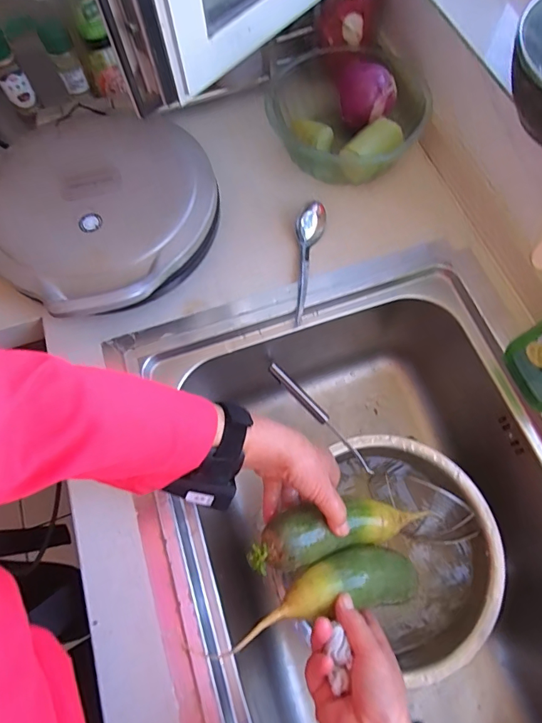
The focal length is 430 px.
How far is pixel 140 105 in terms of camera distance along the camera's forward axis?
0.442 m

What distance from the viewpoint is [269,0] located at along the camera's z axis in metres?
0.408

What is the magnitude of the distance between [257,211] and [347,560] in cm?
46.4

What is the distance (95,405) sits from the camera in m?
0.272

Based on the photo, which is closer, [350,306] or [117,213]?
[117,213]

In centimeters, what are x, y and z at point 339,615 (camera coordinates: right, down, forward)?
(5.9, 21.8, 37.2)

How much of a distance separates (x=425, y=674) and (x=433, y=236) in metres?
0.534

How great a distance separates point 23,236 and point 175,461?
0.343m

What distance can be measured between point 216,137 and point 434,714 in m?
0.845

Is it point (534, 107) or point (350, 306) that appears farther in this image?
point (350, 306)

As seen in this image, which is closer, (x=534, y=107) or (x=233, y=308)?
(x=534, y=107)

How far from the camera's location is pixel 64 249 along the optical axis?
18.58 inches

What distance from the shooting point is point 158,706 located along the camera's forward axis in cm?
39.9

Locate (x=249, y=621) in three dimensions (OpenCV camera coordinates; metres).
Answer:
(-0.030, 0.366, 0.615)

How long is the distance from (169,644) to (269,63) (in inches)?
29.73

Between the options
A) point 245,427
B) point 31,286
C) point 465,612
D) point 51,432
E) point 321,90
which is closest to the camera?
point 51,432

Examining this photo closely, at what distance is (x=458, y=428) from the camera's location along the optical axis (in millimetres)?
658

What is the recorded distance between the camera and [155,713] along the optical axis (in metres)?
0.397

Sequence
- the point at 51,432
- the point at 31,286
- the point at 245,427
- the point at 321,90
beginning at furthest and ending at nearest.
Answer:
the point at 321,90, the point at 31,286, the point at 245,427, the point at 51,432

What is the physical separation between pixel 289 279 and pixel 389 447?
26.2 cm

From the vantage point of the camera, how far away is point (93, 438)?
0.914ft

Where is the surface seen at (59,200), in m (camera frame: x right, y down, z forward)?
(-0.246, -0.188, 0.500)

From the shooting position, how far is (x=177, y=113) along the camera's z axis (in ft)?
2.124
